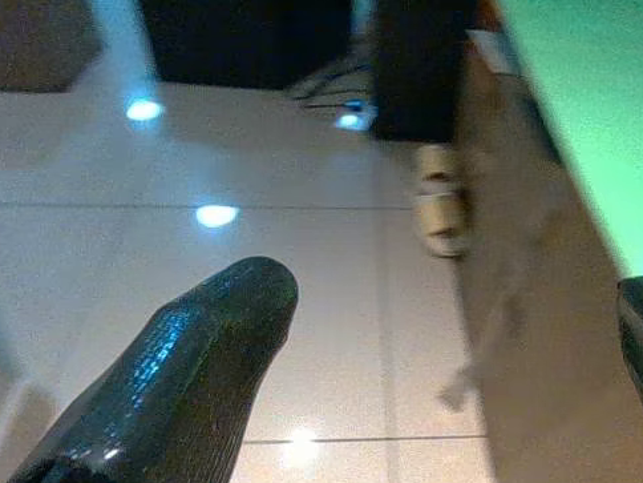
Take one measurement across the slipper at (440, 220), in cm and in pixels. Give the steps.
Physical span ≈ 13.1 cm
Endpoints: (437, 195), (446, 255)
Span in the image = sqrt((446 - 437)^2 + (255 - 195)^2) = 61 px
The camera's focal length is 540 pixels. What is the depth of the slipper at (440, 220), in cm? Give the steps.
Depth = focal length * physical span / span in the image = 540 * 13.1 / 61 = 116.0 cm
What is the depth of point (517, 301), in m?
0.70
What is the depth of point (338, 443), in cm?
83.8
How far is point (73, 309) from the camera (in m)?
0.95
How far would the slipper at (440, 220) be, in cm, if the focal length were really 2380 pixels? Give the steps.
Depth = focal length * physical span / span in the image = 2380 * 13.1 / 61 = 511.1 cm
